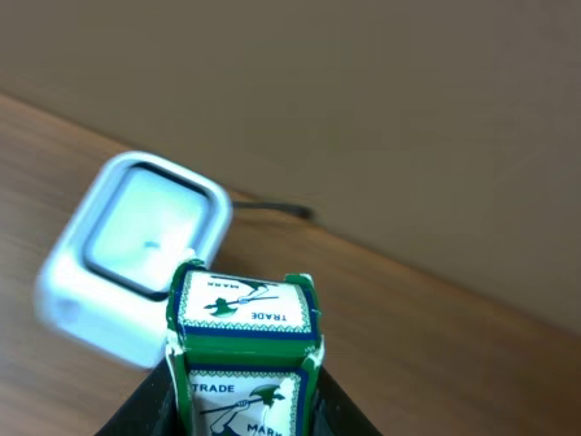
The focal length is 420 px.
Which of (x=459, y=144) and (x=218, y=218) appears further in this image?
(x=459, y=144)

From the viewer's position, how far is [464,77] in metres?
0.288

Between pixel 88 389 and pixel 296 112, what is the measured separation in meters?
0.253

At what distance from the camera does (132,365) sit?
29.0 centimetres

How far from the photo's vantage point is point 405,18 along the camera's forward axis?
269 mm

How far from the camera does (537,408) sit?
392mm

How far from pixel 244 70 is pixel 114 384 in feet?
0.812

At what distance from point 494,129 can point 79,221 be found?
0.291 metres

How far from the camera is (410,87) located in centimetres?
30.2

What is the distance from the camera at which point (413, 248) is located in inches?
16.46

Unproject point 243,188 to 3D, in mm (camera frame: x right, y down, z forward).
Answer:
(-48, -29, 414)

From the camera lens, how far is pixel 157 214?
0.275 metres

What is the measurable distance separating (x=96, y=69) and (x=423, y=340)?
37.5 centimetres

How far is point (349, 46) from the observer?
28.9 centimetres

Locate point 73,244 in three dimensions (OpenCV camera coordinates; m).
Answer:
(-0.140, 0.017, 0.256)

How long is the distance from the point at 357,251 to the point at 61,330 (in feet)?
0.895

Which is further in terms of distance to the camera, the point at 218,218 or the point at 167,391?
the point at 218,218

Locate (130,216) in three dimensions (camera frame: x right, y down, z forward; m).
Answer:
(-0.107, -0.001, 0.270)

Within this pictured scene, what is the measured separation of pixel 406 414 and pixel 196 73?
31.8cm

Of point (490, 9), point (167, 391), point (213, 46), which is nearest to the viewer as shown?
point (167, 391)

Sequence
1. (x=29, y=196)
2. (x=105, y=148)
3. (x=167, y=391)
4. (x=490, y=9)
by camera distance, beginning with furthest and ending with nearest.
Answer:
(x=105, y=148) → (x=29, y=196) → (x=490, y=9) → (x=167, y=391)

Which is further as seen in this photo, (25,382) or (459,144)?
(459,144)

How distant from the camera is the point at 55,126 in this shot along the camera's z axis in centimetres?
38.7
